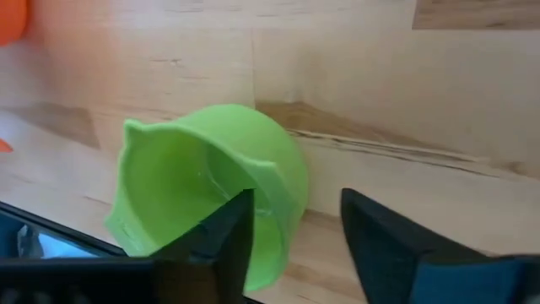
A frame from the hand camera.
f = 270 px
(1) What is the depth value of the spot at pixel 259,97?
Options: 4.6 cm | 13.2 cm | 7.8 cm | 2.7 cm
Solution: 13.2 cm
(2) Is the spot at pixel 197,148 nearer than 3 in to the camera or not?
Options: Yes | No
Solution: No
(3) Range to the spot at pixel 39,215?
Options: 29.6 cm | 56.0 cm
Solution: 29.6 cm
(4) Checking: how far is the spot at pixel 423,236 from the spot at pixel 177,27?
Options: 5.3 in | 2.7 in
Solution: 5.3 in
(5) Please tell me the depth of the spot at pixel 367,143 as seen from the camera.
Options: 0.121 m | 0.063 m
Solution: 0.121 m
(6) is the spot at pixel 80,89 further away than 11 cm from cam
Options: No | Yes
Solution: Yes
